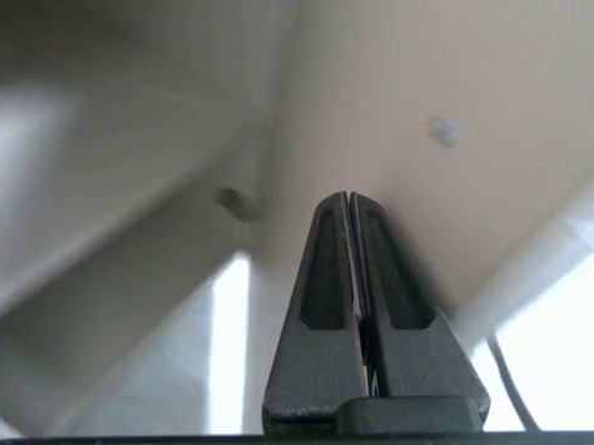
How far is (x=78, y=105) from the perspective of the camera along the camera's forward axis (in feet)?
1.363

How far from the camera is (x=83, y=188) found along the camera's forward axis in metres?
0.351

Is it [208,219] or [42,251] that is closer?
[42,251]

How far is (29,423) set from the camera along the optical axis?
444mm

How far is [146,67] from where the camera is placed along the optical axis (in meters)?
0.476

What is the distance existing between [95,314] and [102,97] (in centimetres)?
28.8

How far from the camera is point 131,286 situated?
1.919 ft

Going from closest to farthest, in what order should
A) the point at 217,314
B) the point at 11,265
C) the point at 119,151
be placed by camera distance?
1. the point at 11,265
2. the point at 119,151
3. the point at 217,314

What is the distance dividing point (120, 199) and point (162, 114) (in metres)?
0.123

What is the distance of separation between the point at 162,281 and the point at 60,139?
0.902ft

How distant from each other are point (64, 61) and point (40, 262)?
0.272 metres

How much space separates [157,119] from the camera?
16.78 inches

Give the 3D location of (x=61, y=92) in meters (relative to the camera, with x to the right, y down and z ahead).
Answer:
(-0.242, -0.134, 0.424)

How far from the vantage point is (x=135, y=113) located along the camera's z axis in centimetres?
42.5

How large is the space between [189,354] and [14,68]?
19.18 inches

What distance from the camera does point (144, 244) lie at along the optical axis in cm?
62.7

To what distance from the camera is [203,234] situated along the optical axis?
667mm

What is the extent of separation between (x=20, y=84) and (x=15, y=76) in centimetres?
1.7

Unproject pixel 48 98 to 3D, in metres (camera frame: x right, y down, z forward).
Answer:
(-0.248, -0.125, 0.414)

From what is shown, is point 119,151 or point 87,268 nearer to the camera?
point 119,151

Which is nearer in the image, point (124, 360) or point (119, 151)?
point (119, 151)

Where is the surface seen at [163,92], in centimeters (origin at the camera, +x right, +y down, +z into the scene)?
(-14.7, -14.5, 45.4)

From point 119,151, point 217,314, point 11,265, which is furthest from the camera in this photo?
point 217,314
